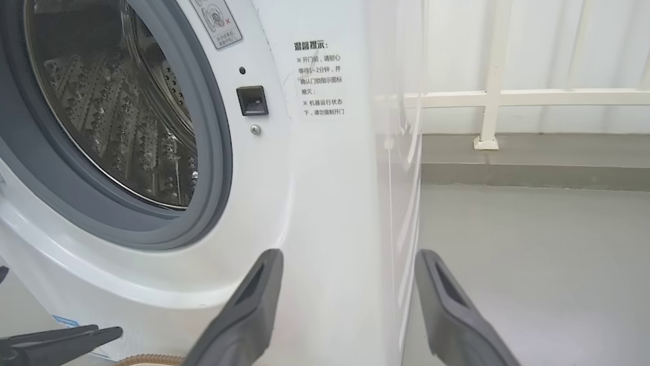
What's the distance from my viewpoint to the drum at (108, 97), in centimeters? Roughly 64.2 cm from the viewpoint.
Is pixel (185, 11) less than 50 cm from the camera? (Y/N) Y
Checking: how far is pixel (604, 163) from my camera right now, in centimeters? 92.8 cm from the camera.
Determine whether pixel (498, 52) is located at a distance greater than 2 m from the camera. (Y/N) N
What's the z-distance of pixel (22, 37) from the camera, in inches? Its depth is about 16.3 in.
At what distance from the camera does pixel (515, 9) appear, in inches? About 39.6 in.
